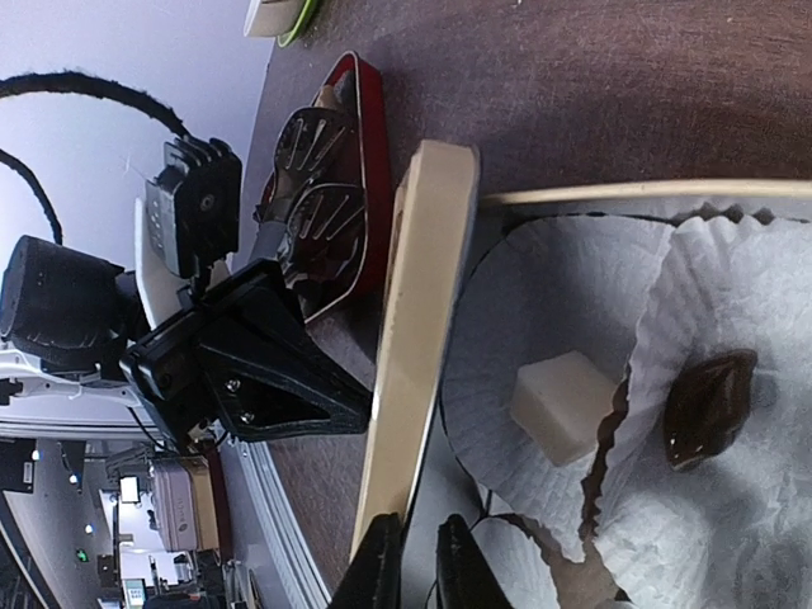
Operator: In the camera on the hand, the chocolate at pixel (708, 399) is how much up or down from the gripper center line?
A: up: 3.5 centimeters
B: down: 3.5 centimeters
Robot: A
Operator: Tell me the sideways offset of the chocolate at pixel (708, 399) relative to the end effector.
A: right: 6.5 centimeters
B: left: 6.5 centimeters
Robot: A
